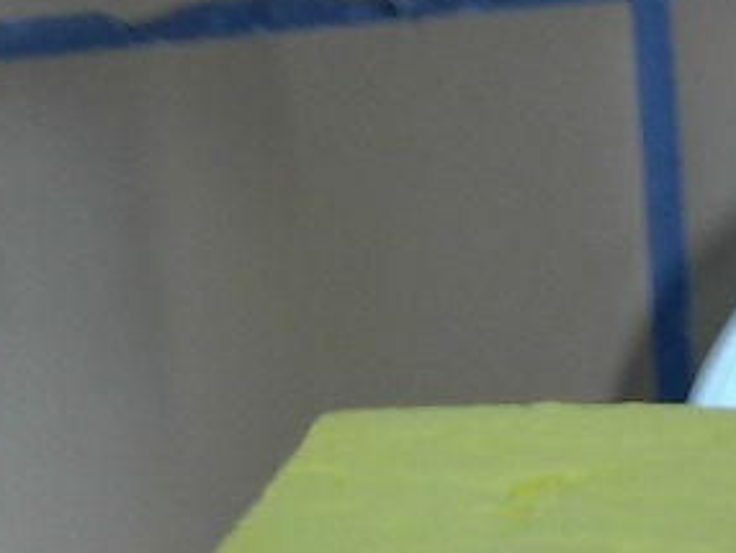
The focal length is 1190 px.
Q: i need the depth for pixel (629, 320)
A: 12 inches
Q: Tell me the distance from the camera to pixel (395, 101).
A: 12 inches
Q: From where this photo was taken, how far away is pixel (436, 57)?
A: 12 inches
Q: In this picture, how far from the camera is pixel (415, 52)?
A: 12 inches
Q: Depth estimate for pixel (142, 160), please.
A: 12 inches
Q: Tell me the distance from the viewpoint to pixel (279, 459).
A: 13 inches
Q: How long would a straight line from pixel (672, 27) to pixel (629, 320) be?
A: 3 inches
